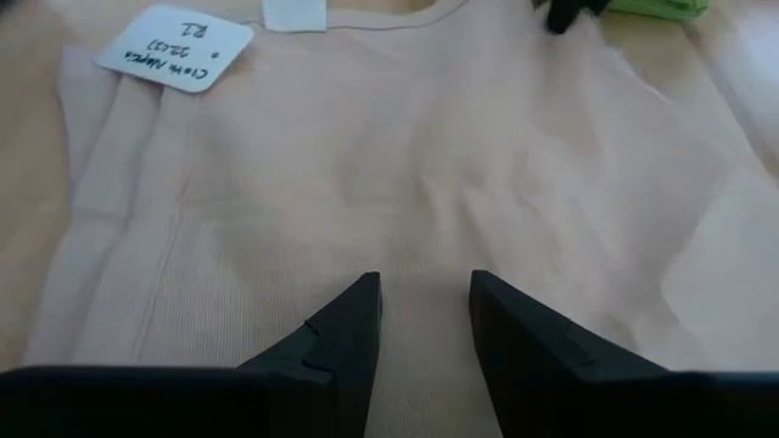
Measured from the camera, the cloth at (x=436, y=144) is 0.148 metres away.
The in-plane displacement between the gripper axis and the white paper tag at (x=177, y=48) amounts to 0.099 metres left and 0.068 metres up.
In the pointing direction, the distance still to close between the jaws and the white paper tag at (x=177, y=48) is 0.078 metres.
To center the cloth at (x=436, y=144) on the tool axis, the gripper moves 0.006 metres right and 0.033 metres up.
